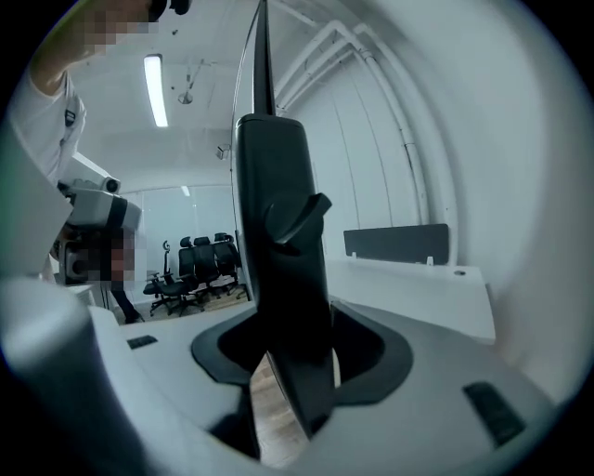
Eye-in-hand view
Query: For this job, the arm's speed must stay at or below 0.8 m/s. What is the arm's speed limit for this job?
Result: The arm's speed limit is 0.8 m/s.
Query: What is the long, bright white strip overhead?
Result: A ceiling light
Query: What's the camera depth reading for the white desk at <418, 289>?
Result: 18.7 inches
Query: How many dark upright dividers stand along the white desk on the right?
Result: There is one dark divider on that desk.
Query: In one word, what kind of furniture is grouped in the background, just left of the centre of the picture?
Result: Chairs
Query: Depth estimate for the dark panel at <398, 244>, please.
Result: 32.3 inches
